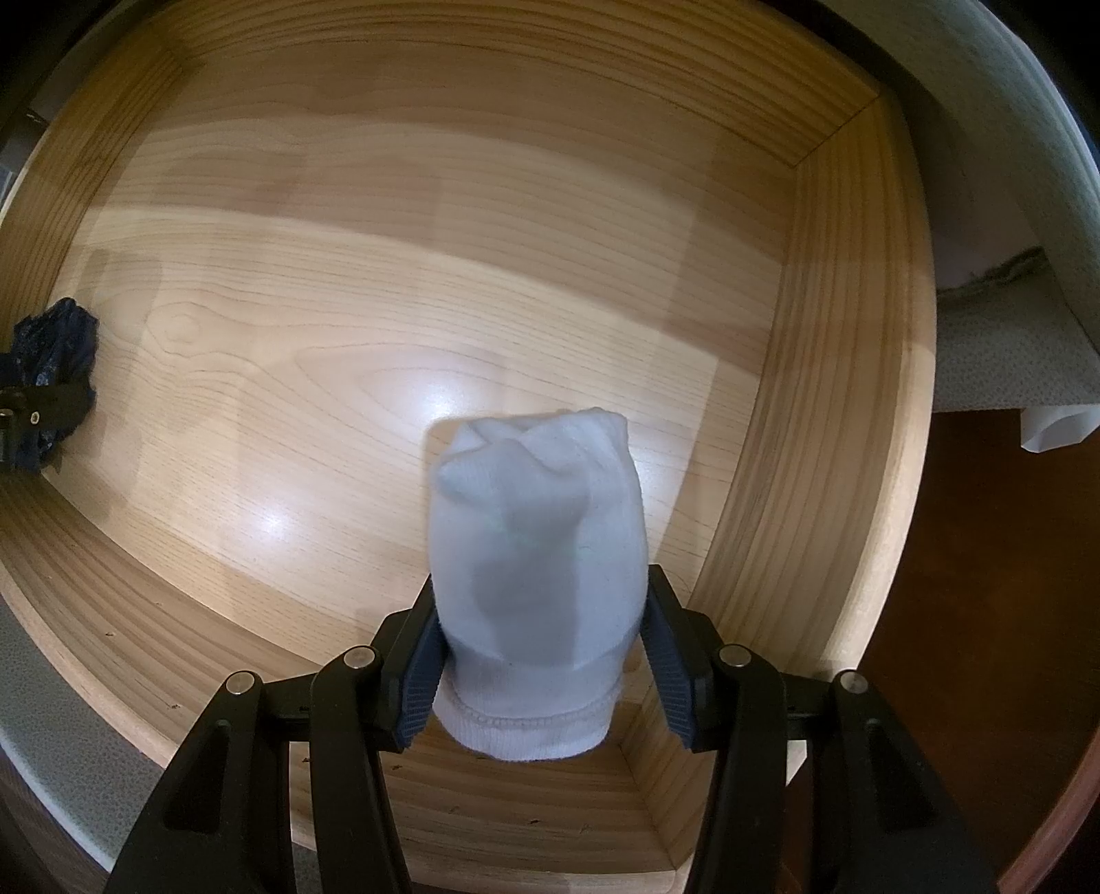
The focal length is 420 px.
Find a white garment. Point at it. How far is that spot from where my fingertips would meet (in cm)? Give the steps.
Where the fingertips would meet: at (545, 581), depth ≈ 12.9 cm
White garment: at (555, 656), depth ≈ 9.1 cm
Forward = object depth − fingertip depth = 9.1 − 12.9 = -3.8 cm
Right of the fingertips ≈ 0.2 cm
Down from the fingertips ≈ 0.8 cm
Straight-line distance = √(forward² + right² + down²) = √((-3.8)² + 0.2² + 0.8²) = 3.9 cm
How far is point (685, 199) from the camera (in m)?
0.136
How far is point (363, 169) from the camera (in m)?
0.121
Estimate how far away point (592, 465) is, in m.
0.092
